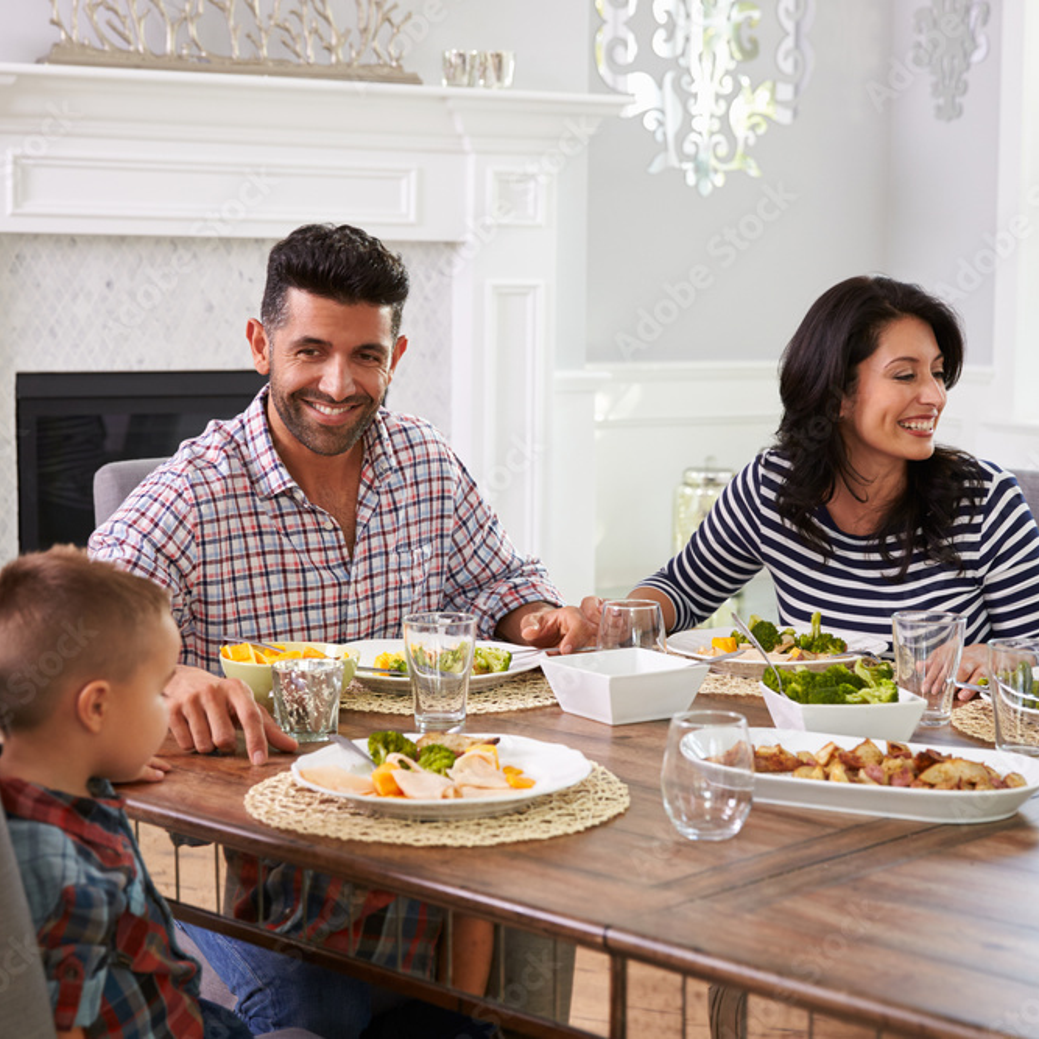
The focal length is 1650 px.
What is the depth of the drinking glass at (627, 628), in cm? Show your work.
Endpoints: (598, 626), (664, 626)
True span ≈ 7.5 cm
Span in the image = 664 - 598 = 66 px
Depth = focal length × true span / span in the image = 1650 × 7.5 / 66 = 187.5 cm
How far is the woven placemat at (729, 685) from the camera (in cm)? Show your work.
Endpoints: (702, 683), (759, 686)
True span ≈ 7.1 cm
Span in the image = √((759 - 702)² + (686 - 683)²) = 57 px
Depth = focal length × true span / span in the image = 1650 × 7.1 / 57 = 205.5 cm
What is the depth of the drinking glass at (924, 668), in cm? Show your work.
Endpoints: (928, 611), (928, 726)
True span ≈ 12.2 cm
Span in the image = 726 - 611 = 115 px
Depth = focal length × true span / span in the image = 1650 × 12.2 / 115 = 175.0 cm
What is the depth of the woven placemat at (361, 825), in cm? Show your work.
Endpoints: (248, 813), (630, 801)
True span ≈ 32.9 cm
Span in the image = √((630 - 248)² + (813 - 801)²) = 382 px
Depth = focal length × true span / span in the image = 1650 × 32.9 / 382 = 142.1 cm
